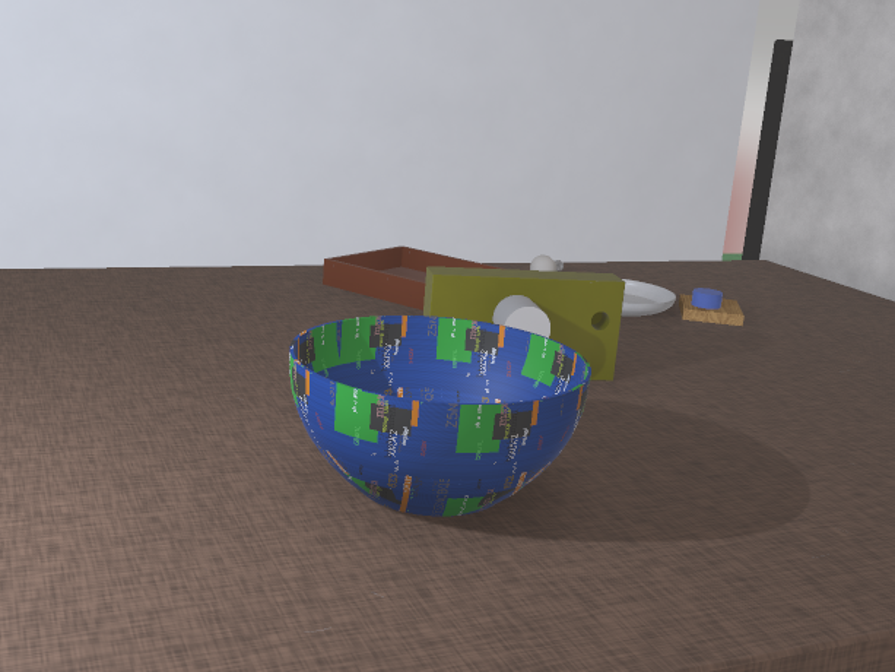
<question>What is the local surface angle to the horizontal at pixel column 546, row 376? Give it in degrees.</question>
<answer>77</answer>
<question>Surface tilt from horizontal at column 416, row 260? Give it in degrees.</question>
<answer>89</answer>
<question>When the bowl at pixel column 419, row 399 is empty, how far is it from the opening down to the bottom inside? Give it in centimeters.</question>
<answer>7</answer>
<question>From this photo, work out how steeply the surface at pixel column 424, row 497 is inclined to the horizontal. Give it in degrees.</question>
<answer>49</answer>
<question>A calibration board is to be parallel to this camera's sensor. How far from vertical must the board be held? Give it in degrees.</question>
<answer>15</answer>
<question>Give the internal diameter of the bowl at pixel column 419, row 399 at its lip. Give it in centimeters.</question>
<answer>16</answer>
